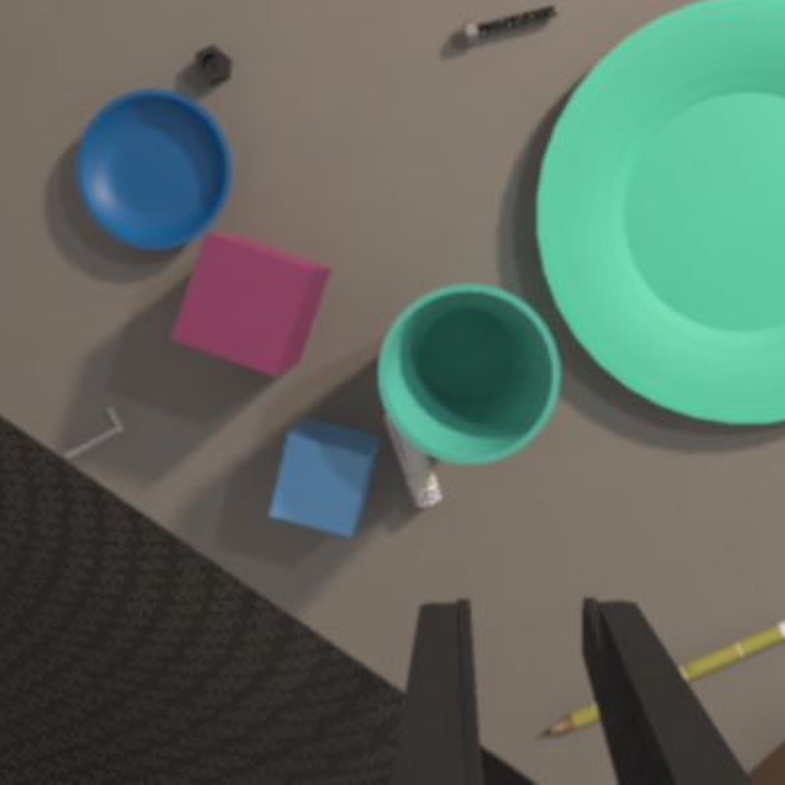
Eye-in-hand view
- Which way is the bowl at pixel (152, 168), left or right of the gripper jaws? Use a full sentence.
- With the gripper as reference, the bowl at pixel (152, 168) sits to the left.
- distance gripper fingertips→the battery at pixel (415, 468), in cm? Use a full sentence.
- The distance from the fingertips to the battery at pixel (415, 468) is 30.2 cm.
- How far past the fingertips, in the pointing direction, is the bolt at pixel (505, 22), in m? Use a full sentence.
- Counting only the direction the gripper points, the bolt at pixel (505, 22) is ahead of the jaw tips by 0.322 m.
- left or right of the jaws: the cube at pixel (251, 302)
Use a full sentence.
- The cube at pixel (251, 302) is positioned to the gripper's left.
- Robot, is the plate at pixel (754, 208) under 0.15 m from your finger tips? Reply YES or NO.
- NO
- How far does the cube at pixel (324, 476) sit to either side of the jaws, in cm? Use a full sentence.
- The side-to-side move that centers the gripper on the cube at pixel (324, 476) is 6.4 cm left.
